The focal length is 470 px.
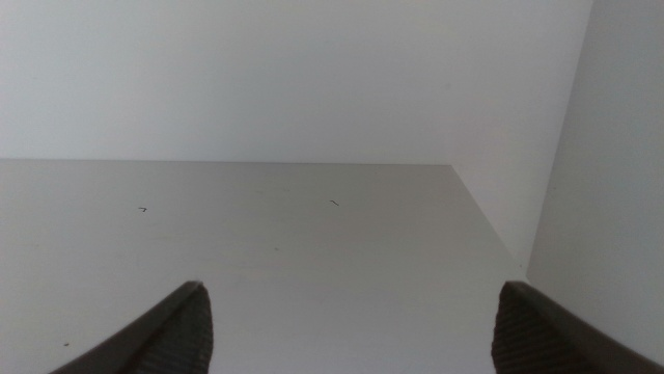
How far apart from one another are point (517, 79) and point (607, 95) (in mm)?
113

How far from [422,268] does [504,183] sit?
314mm

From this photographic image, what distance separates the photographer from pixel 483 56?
2.031 feet

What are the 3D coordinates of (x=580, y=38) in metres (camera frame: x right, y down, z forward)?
(0.323, -0.191, 0.614)

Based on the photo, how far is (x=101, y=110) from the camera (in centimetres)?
63.5

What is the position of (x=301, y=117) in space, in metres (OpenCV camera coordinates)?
(-0.043, -0.094, 0.649)

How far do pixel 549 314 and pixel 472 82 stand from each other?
58.1cm

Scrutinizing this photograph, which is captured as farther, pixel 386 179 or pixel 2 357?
pixel 386 179

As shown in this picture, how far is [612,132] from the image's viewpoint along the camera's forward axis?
0.553 m

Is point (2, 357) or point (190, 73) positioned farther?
point (190, 73)

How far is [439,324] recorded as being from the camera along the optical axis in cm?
38.6

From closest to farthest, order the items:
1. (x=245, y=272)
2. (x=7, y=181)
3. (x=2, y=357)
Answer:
1. (x=2, y=357)
2. (x=245, y=272)
3. (x=7, y=181)

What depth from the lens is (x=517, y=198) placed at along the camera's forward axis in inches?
28.26

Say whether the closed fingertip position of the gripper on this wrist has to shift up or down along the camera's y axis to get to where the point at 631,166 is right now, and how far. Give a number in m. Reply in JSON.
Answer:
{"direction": "up", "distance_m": 0.053}

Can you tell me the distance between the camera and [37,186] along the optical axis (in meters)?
0.576

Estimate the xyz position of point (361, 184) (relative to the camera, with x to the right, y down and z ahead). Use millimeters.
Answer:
(39, -2, 620)

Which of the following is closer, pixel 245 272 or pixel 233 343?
pixel 233 343

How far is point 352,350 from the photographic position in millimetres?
356

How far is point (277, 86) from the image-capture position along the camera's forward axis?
62.8 centimetres

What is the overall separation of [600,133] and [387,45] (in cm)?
28.3

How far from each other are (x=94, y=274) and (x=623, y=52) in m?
0.602

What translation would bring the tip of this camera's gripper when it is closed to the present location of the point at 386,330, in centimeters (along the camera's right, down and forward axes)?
(3.7, 8.4, 25.7)

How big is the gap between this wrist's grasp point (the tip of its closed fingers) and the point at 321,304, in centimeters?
29.2

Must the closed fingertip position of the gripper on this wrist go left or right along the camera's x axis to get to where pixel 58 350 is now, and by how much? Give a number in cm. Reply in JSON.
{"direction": "left", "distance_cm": 20.8}

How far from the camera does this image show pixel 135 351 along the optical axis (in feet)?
0.272

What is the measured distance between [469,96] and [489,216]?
0.200 m

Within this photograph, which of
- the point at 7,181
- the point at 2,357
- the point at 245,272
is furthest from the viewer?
the point at 7,181
